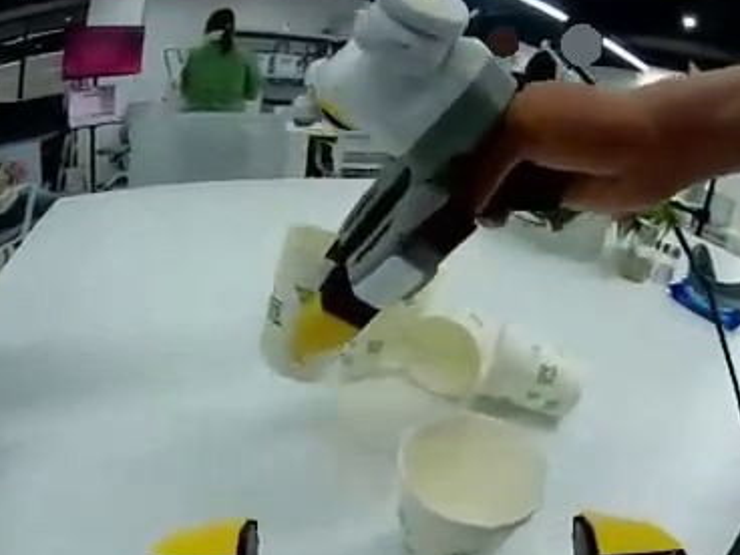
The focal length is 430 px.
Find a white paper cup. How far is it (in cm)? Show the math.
Position in the image: (453, 344)
Edge pixels: (410, 341), (489, 363)
Size in the image = sqrt((489 - 410)^2 + (363 - 341)^2) = 82 px
Actual size ≈ 7.4 cm
Distance = focal length * actual size / size in the image = 430 * 7.4 / 82 = 38.8 cm
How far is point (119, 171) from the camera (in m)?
3.29
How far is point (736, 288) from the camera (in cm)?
64.7
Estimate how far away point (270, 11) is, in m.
3.69
